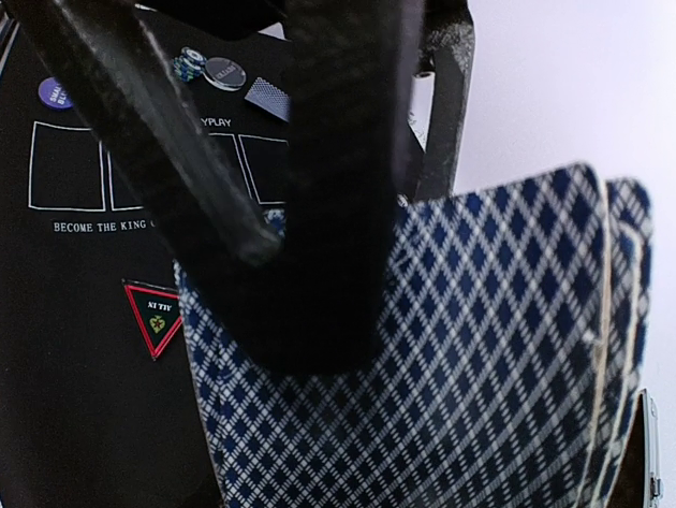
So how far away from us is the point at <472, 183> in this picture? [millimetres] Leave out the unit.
652
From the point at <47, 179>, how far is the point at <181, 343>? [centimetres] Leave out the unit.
18.1
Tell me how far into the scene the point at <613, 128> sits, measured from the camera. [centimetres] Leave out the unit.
44.6
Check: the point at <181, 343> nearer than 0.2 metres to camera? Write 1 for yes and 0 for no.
0
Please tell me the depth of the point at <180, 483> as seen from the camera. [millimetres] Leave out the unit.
214
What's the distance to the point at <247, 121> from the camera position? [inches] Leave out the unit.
16.6
